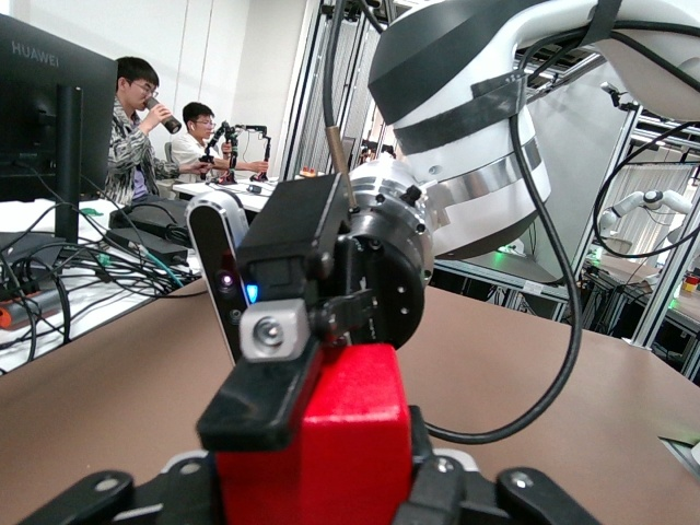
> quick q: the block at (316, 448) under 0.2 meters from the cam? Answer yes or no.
Yes
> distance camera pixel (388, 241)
Looks like 0.226 meters.
